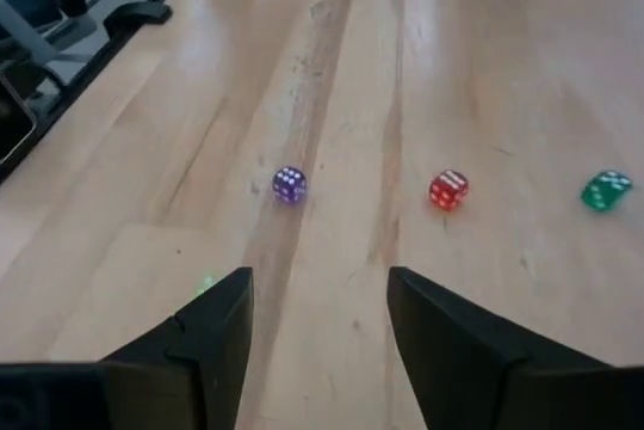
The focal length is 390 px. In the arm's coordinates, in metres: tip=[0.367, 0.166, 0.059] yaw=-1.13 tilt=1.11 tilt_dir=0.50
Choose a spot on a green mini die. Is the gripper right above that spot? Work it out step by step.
Green mini die: pixel (607, 190)
Going straight down, the gripper lands at: (326, 366)
Offset right in the picture ≈ 0.139 m
Offset up in the picture ≈ 0.074 m
Picture right, in the arm's axes = (cos(yaw), sin(yaw)) = (cos(-1.13), sin(-1.13)) = (0.427, -0.904)
Picture up, in the arm's axes = (-sin(yaw), cos(yaw)) = (0.904, 0.427)
Move = offset right * picture right + offset up * picture up = 0.139 * (0.427, -0.904) + 0.074 * (0.904, 0.427) = (0.126, -0.094) m
Target = tip + move = (0.367, 0.166) + (0.126, -0.094) = (0.493, 0.072) m
Length of the move = sqrt(0.126^2 + (-0.094)^2) = 0.157 m
Lined up (within 0.02 m)? 0.157 >= 0.02, so no
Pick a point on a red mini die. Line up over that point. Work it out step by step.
Red mini die: pixel (447, 189)
Going straight down, the gripper lands at: (326, 366)
Offset right in the picture ≈ 0.065 m
Offset up in the picture ≈ 0.080 m
Picture right, in the arm's axes = (cos(yaw), sin(yaw)) = (cos(-1.13), sin(-1.13)) = (0.427, -0.904)
Picture up, in the arm's axes = (-sin(yaw), cos(yaw)) = (0.904, 0.427)
Move = offset right * picture right + offset up * picture up = 0.065 * (0.427, -0.904) + 0.080 * (0.904, 0.427) = (0.100, -0.025) m
Target = tip + move = (0.367, 0.166) + (0.100, -0.025) = (0.467, 0.141) m
Length of the move = sqrt(0.100^2 + (-0.025)^2) = 0.103 m
Already lined up (within 0.02 m)? 0.103 >= 0.02, so no
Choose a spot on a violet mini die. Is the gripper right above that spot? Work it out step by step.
Violet mini die: pixel (289, 185)
Going straight down, the gripper lands at: (326, 366)
Offset right in the picture ≈ -0.012 m
Offset up in the picture ≈ 0.087 m
Picture right, in the arm's axes = (cos(yaw), sin(yaw)) = (cos(-1.13), sin(-1.13)) = (0.427, -0.904)
Picture up, in the arm's axes = (-sin(yaw), cos(yaw)) = (0.904, 0.427)
Move = offset right * picture right + offset up * picture up = -0.012 * (0.427, -0.904) + 0.087 * (0.904, 0.427) = (0.074, 0.048) m
Target = tip + move = (0.367, 0.166) + (0.074, 0.048) = (0.441, 0.214) m
Length of the move = sqrt(0.074^2 + 0.048^2) = 0.088 m
Lined up (within 0.02 m)? 0.088 >= 0.02, so no
